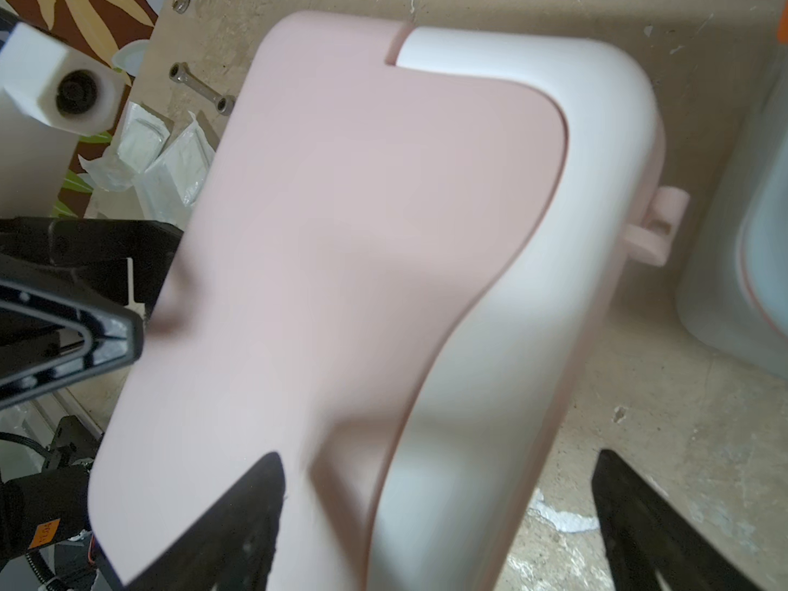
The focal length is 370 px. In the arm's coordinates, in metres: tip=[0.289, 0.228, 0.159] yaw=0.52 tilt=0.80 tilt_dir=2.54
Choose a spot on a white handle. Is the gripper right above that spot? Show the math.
White handle: at (435, 520)
Going straight down, the gripper lands at: (437, 473)
Gap right in the picture ~ 0.003 m
Gap up in the picture ~ -0.007 m
Picture right, in the arm's axes = (cos(yaw), sin(yaw)) = (cos(0.52), sin(0.52)) = (0.868, 0.497)
Picture up, in the arm's axes = (-sin(yaw), cos(yaw)) = (-0.497, 0.868)
Move = gap right * picture right + gap up * picture up = 0.003 * (0.868, 0.497) + (-0.007) * (-0.497, 0.868) = (0.006, -0.005) m
Goal = tip + move = (0.289, 0.228) + (0.006, -0.005) = (0.295, 0.223) m
Length of the move = sqrt(0.006**2 + (-0.005)**2) = 0.008 m
Lined up (within 0.02 m)? 0.008 < 0.02, so yes
